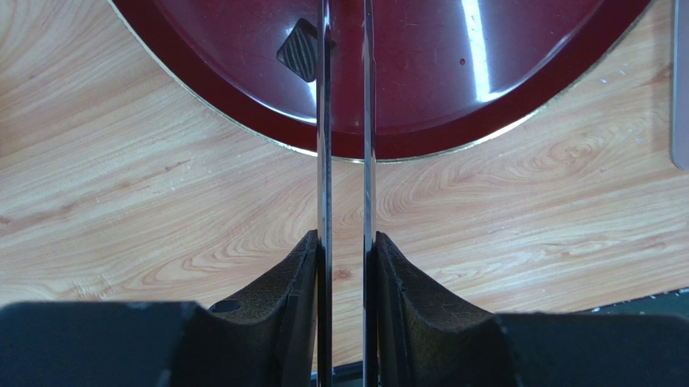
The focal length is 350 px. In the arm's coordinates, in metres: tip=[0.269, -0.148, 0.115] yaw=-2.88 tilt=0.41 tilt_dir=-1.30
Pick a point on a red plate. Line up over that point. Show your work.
Red plate: pixel (479, 58)
Going straight down, the gripper lands at: (349, 155)
Gap right in the image ≈ 0.078 m
Gap up in the image ≈ 0.065 m
Image right, in the arm's axes = (cos(yaw), sin(yaw)) = (cos(-2.88), sin(-2.88)) = (-0.966, -0.259)
Image up, in the arm's axes = (-sin(yaw), cos(yaw)) = (0.259, -0.966)
Move = gap right · image right + gap up · image up = 0.078 · (-0.966, -0.259) + 0.065 · (0.259, -0.966) = (-0.059, -0.083) m
Goal = tip + move = (0.269, -0.148) + (-0.059, -0.083) = (0.210, -0.231) m
Distance to move = √((-0.059)² + (-0.083)²) = 0.102 m
Lined up already (within 0.02 m)? 0.102 ≥ 0.02, so no
